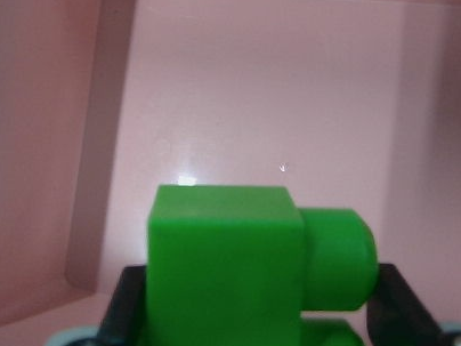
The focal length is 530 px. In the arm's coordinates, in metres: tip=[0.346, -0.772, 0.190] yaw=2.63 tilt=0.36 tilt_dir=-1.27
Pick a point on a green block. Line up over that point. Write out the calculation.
Green block: pixel (227, 246)
Going straight down, the gripper lands at: (257, 289)
Gap right in the picture ≈ 0.000 m
Gap up in the picture ≈ 0.017 m
Picture right, in the arm's axes = (cos(yaw), sin(yaw)) = (cos(2.63), sin(2.63)) = (-0.872, 0.490)
Picture up, in the arm's axes = (-sin(yaw), cos(yaw)) = (-0.490, -0.872)
Move = gap right × picture right + gap up × picture up = 0.000 × (-0.872, 0.490) + 0.017 × (-0.490, -0.872) = (-0.008, -0.015) m
Goal = tip + move = (0.346, -0.772) + (-0.008, -0.015) = (0.338, -0.787) m
Length of the move = √((-0.008)² + (-0.015)²) = 0.017 m
Lined up before moving (within 0.02 m)? 0.017 < 0.02, so yes
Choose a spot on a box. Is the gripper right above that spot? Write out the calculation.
Box: pixel (381, 70)
Going straight down, the gripper lands at: (257, 289)
Gap right in the picture ≈ 0.045 m
Gap up in the picture ≈ 0.096 m
Picture right, in the arm's axes = (cos(yaw), sin(yaw)) = (cos(2.63), sin(2.63)) = (-0.872, 0.490)
Picture up, in the arm's axes = (-sin(yaw), cos(yaw)) = (-0.490, -0.872)
Move = gap right × picture right + gap up × picture up = 0.045 × (-0.872, 0.490) + 0.096 × (-0.490, -0.872) = (-0.086, -0.062) m
Goal = tip + move = (0.346, -0.772) + (-0.086, -0.062) = (0.260, -0.834) m
Length of the move = √((-0.086)² + (-0.062)²) = 0.106 m
Lined up (within 0.02 m)? 0.106 ≥ 0.02, so no
